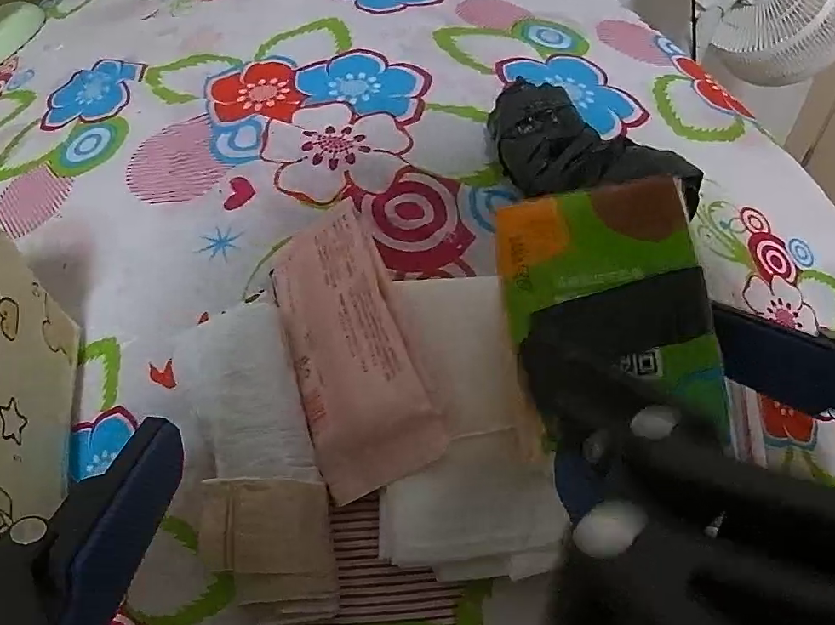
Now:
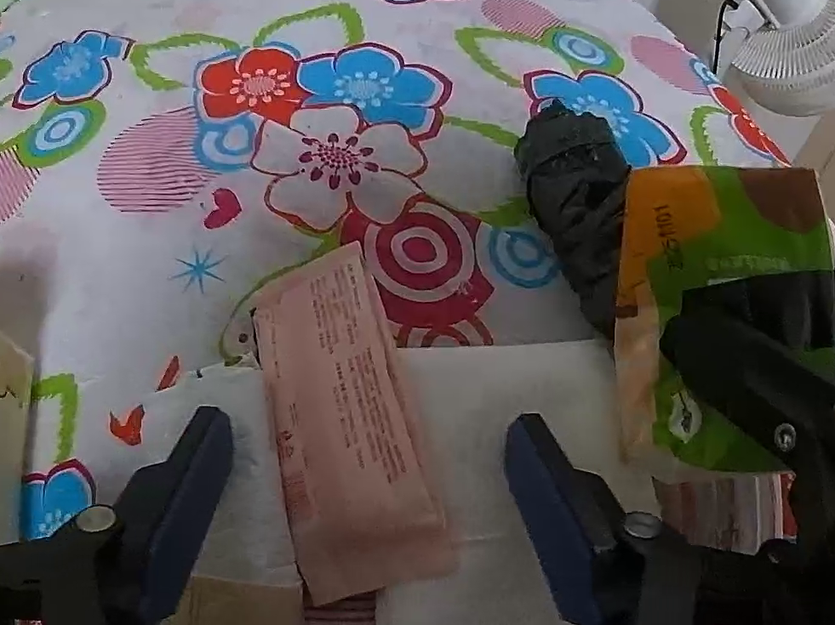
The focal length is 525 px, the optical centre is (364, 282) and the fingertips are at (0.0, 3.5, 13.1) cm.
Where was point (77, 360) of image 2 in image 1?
[118, 325]
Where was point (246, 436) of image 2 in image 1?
[267, 359]
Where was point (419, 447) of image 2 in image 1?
[411, 351]
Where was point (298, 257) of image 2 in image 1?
[305, 224]
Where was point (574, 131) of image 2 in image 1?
[536, 100]
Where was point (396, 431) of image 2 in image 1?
[391, 337]
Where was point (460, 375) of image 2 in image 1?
[445, 297]
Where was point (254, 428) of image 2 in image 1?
[274, 352]
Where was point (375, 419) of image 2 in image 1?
[374, 332]
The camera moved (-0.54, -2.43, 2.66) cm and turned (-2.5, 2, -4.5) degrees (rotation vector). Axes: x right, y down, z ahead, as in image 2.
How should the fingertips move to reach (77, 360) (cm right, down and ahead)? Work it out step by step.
In image 1: (118, 325)
Lens distortion: too large to triangulate
Estimated depth ≈ 14.9 cm
Right of the camera ≈ -9.2 cm
Down from the camera ≈ 2.5 cm
Offset = (right, down, depth) − fingertips = (-9.2, 2.5, 14.9) − (0.0, 3.5, 13.1) = (-9.2, -1.0, 1.8) cm
Would closing now pinch that exact spot? no
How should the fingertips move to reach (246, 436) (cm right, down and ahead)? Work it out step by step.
In image 1: (267, 359)
Lens distortion: small
Without the rotation = (267, 359) rotated by (2.5, -2, 4.5) degrees = (244, 328)
Parallax in y = 328 − 436 = -108 px
Pixels from centre = 328 − 282 = 46 px
Depth = (focal length × move down − pixels from centre × move ahead) / parallax = (525 × (-2.43) − 46 × 2.66) / (-108) = (-1275.75 − 122.36) / (-108) = -1398.11 / (-108) = 12.9 cm
Right of the camera ≈ -3.1 cm
Down from the camera ≈ 4.0 cm
Offset = (right, down, depth) − fingertips = (-3.1, 4.0, 12.9) − (0.0, 3.5, 13.1) = (-3.1, 0.5, -0.2) cm
Would closing now pinch that exact spot? maybe
